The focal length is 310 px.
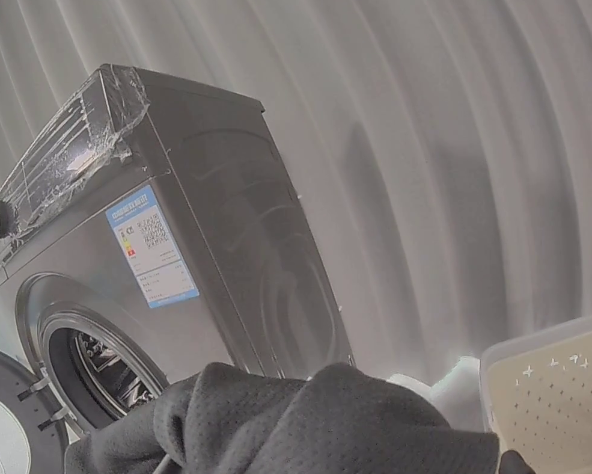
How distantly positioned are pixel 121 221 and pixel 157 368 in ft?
0.613

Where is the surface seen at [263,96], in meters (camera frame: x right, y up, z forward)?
(-0.066, 0.340, 0.731)

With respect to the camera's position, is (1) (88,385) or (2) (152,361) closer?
(2) (152,361)

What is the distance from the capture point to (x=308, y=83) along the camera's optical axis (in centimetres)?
73.7

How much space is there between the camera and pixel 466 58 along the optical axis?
60.7cm

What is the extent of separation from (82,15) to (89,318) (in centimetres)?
98.3

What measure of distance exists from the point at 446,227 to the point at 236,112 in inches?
23.28

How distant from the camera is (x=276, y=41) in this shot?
73.2 cm

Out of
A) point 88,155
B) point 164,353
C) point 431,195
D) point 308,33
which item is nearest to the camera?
point 88,155

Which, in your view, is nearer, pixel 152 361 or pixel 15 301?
pixel 152 361

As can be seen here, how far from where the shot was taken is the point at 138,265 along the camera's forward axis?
274mm

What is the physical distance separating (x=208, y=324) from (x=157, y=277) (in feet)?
0.218

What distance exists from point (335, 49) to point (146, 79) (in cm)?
51.4

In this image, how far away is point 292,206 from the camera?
1.861ft

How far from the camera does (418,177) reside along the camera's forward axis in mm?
756

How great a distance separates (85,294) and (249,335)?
0.707 ft

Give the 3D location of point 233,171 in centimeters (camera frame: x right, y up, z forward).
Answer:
(-7.5, 8.3, 38.5)

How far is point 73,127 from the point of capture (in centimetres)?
24.7

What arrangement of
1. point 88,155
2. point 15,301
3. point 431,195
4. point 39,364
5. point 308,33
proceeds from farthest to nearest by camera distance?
1. point 431,195
2. point 308,33
3. point 39,364
4. point 15,301
5. point 88,155

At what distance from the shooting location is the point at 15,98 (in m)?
0.864

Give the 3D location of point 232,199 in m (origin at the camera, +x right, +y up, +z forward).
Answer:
(-0.072, 0.045, 0.362)

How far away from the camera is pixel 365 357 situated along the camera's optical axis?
863 mm

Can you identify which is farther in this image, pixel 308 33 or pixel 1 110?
pixel 1 110
